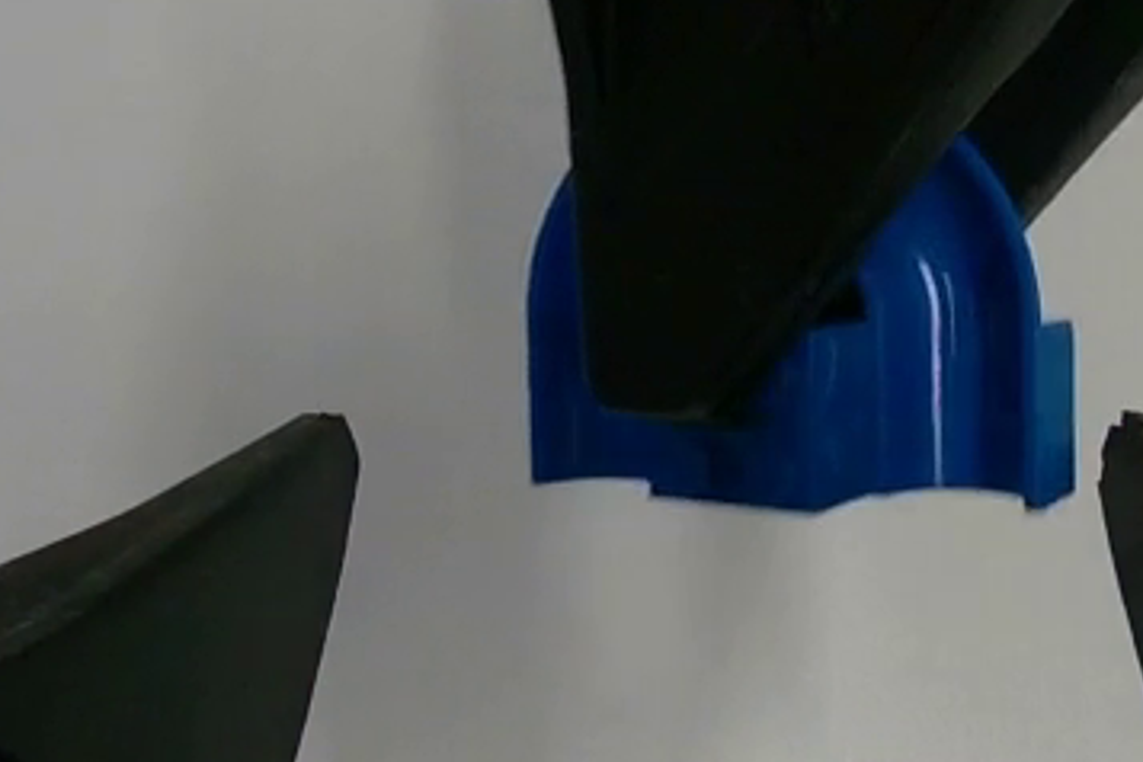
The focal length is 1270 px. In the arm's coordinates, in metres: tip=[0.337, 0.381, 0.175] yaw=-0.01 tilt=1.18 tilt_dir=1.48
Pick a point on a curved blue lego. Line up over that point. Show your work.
Curved blue lego: pixel (939, 389)
Where the gripper would land: (723, 458)
Gap right in the picture ≈ 0.009 m
Gap up in the picture ≈ -0.002 m
Picture right, in the arm's axes = (cos(yaw), sin(yaw)) = (cos(-0.01), sin(-0.01)) = (1.000, -0.010)
Picture up, in the arm's axes = (-sin(yaw), cos(yaw)) = (0.010, 1.000)
Move = gap right × picture right + gap up × picture up = 0.009 × (1.000, -0.010) + (-0.002) × (0.010, 1.000) = (0.009, -0.002) m
Goal = tip + move = (0.337, 0.381) + (0.009, -0.002) = (0.346, 0.379) m
Distance to move = √(0.009² + (-0.002)²) = 0.009 m
Lined up already (within 0.02 m)? 0.009 < 0.02, so yes
